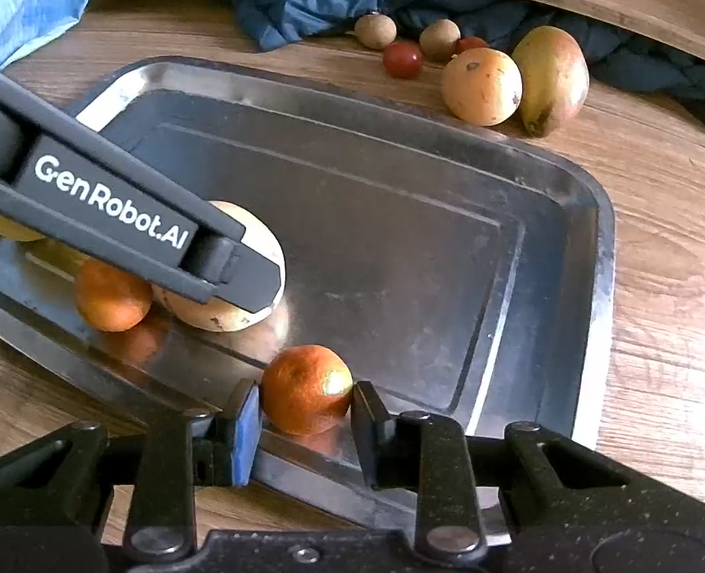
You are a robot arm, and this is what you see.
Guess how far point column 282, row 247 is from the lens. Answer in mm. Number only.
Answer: 223
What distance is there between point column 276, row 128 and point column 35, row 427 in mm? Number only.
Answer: 196
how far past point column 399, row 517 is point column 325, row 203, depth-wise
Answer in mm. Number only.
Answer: 92
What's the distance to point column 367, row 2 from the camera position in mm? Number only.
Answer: 314
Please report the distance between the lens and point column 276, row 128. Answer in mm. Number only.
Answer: 267
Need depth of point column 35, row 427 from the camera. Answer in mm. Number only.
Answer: 164
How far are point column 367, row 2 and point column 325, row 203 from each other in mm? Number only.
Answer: 179
